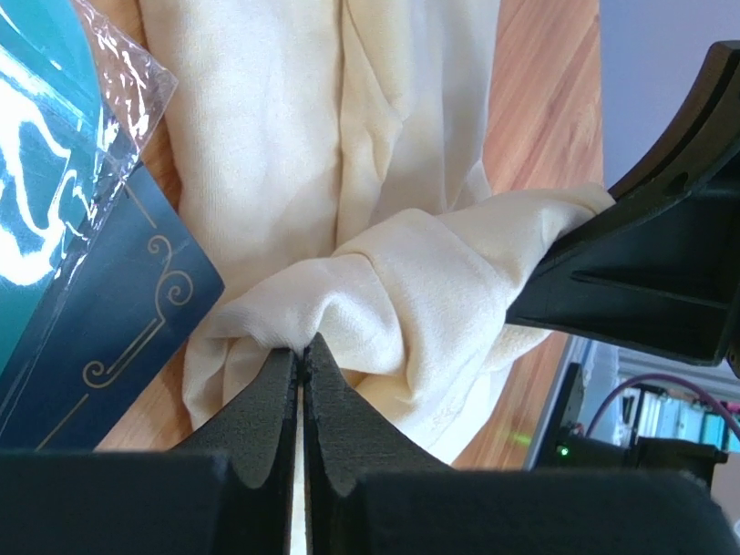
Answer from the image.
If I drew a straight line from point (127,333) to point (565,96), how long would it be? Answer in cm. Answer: I get 43.3 centimetres.
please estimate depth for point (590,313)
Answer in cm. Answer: Roughly 23.3 centimetres.
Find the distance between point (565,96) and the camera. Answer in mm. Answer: 473 millimetres from the camera.
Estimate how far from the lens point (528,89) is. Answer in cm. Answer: Depth: 39.2 centimetres.
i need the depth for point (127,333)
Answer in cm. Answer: About 12.0 centimetres from the camera.
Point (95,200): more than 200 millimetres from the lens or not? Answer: no
